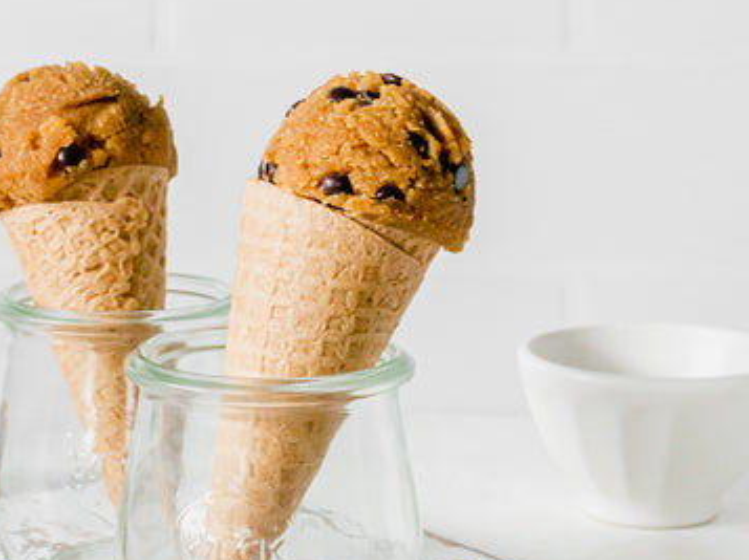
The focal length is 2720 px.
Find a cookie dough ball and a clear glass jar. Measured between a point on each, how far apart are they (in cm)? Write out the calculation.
Cookie dough ball: pixel (378, 156), depth: about 61.7 cm
Clear glass jar: pixel (267, 525), depth: about 64.8 cm
Offset in the image plane: about 8.9 cm
Depth offset = 64.8 - 61.7 = 3.1 cm
Straight-line distance = sqrt(offset in the image plane^2 + depth offset^2) = sqrt(8.9^2 + 3.1^2) = 9.4 cm
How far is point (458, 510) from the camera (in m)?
0.869
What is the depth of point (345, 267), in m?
0.626
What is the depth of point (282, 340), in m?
0.638
